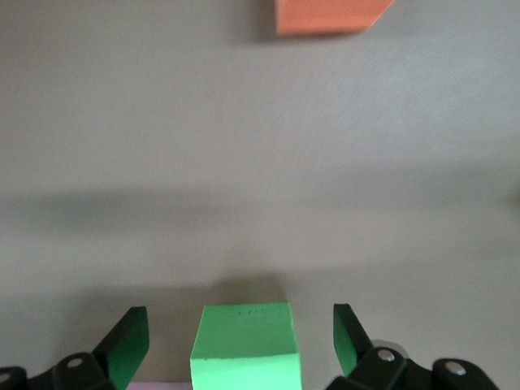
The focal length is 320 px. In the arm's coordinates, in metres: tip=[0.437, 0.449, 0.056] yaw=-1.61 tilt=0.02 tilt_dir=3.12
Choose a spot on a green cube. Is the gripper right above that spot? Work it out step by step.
Green cube: at (243, 346)
Where the gripper would land: (245, 269)
Offset right in the image ~ 0.000 m
Offset up in the image ~ -0.024 m
Image right, in the arm's axes = (cos(yaw), sin(yaw)) = (cos(-1.61), sin(-1.61)) = (-0.039, -0.999)
Image up, in the arm's axes = (-sin(yaw), cos(yaw)) = (0.999, -0.039)
Move = offset right * image right + offset up * image up = 0.000 * (-0.039, -0.999) + (-0.024) * (0.999, -0.039) = (-0.024, 0.001) m
Goal = tip + move = (0.437, 0.449) + (-0.024, 0.001) = (0.413, 0.450) m
Length of the move = sqrt((-0.024)**2 + 0.001**2) = 0.024 m
Lined up (within 0.02 m)? 0.024 >= 0.02, so no
